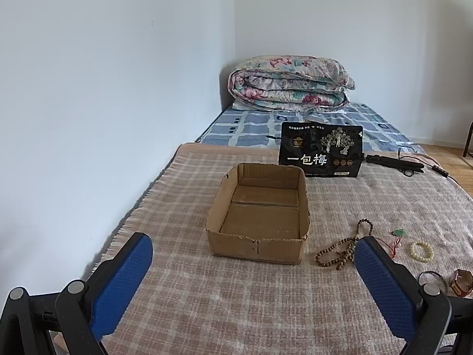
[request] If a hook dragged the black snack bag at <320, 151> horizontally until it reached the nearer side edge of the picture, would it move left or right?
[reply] right
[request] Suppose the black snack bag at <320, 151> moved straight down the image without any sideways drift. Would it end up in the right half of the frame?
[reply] yes
